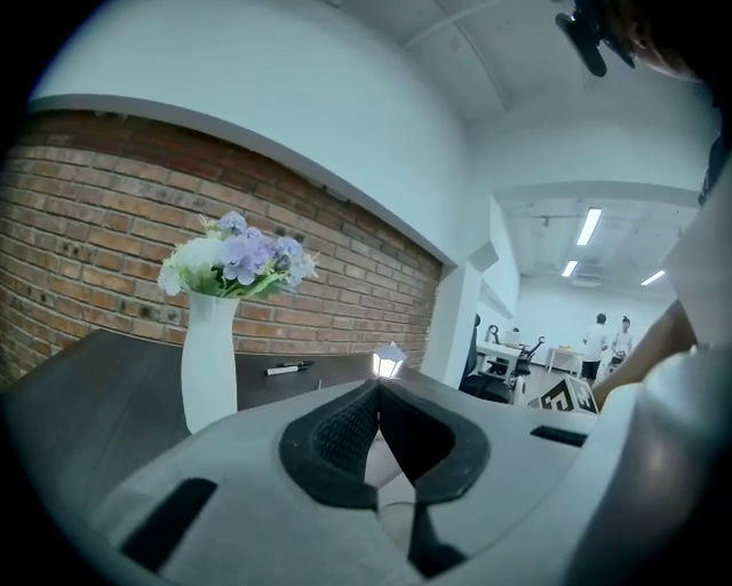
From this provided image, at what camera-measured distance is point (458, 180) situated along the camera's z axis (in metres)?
1.119

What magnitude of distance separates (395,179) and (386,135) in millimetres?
223

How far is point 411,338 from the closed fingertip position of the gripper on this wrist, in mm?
1063

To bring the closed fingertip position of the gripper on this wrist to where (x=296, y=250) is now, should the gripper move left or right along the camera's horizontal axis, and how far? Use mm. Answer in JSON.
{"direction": "left", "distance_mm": 111}

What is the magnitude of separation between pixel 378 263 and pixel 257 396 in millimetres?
723

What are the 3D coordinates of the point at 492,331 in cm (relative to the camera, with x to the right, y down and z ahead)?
(212.5, 66.8, 262.6)

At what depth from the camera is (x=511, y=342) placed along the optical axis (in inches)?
115.71

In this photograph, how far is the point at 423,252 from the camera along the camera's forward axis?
110.8cm

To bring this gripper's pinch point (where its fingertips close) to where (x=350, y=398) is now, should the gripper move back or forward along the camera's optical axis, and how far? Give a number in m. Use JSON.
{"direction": "back", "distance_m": 0.029}

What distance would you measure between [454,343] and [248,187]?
1.428m

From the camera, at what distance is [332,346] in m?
0.732

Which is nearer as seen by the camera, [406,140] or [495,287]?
[406,140]

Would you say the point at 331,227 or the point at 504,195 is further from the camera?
the point at 504,195

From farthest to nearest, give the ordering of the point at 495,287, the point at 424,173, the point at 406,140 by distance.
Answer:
the point at 495,287
the point at 424,173
the point at 406,140

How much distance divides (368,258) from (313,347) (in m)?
0.472

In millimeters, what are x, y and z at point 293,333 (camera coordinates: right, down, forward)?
(-292, 154, 616)

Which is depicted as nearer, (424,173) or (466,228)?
(424,173)

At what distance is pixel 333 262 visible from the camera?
70.0 cm

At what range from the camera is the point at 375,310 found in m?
0.880

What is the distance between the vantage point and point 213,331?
0.615 ft

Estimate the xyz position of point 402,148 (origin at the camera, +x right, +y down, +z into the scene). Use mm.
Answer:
(157, -721, 707)

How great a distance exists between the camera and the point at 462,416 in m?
0.060

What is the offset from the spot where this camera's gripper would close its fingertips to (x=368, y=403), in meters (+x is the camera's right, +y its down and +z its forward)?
(-0.009, 0.010, -0.020)

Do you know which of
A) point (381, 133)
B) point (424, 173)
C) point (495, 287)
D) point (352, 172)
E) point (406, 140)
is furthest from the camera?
point (495, 287)

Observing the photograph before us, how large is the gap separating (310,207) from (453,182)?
3.510 feet

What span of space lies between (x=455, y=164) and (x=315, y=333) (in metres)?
1.530

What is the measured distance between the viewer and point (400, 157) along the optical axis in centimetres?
70.5
